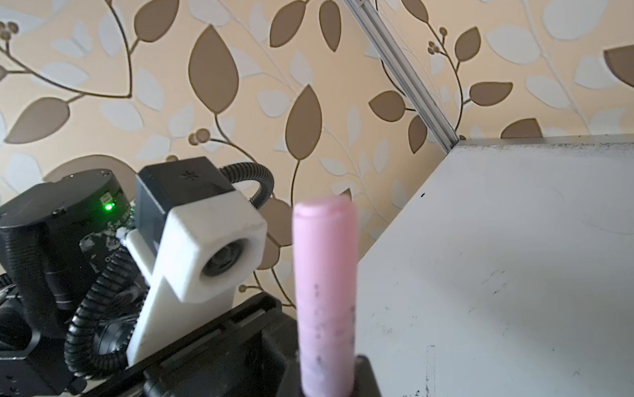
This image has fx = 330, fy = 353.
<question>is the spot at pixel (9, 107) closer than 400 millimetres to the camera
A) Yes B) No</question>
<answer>B) No</answer>
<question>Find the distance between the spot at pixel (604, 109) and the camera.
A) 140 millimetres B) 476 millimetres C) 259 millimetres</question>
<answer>B) 476 millimetres</answer>
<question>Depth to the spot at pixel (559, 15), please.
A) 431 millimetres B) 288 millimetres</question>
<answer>A) 431 millimetres</answer>
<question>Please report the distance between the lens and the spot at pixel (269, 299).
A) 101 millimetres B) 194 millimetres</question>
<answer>B) 194 millimetres</answer>
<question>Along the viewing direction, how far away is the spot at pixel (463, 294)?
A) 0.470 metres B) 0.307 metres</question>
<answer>A) 0.470 metres</answer>
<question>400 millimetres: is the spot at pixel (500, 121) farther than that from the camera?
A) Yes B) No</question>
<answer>A) Yes</answer>
